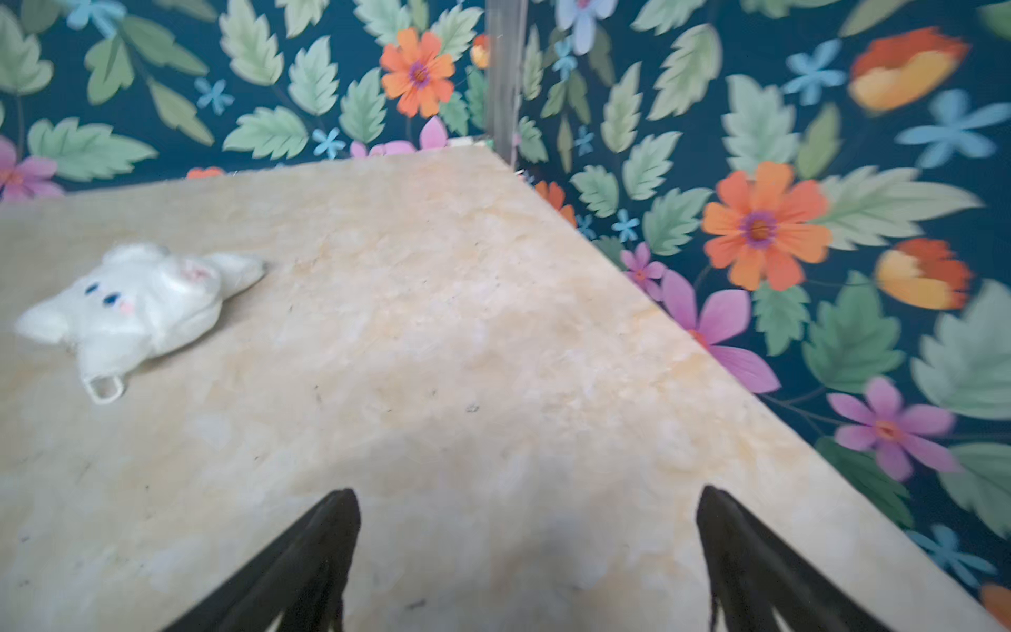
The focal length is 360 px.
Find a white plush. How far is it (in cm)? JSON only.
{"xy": [136, 306], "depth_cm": 19.0}
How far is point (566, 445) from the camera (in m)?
0.20
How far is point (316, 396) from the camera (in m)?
0.21
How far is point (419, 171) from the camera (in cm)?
43.9
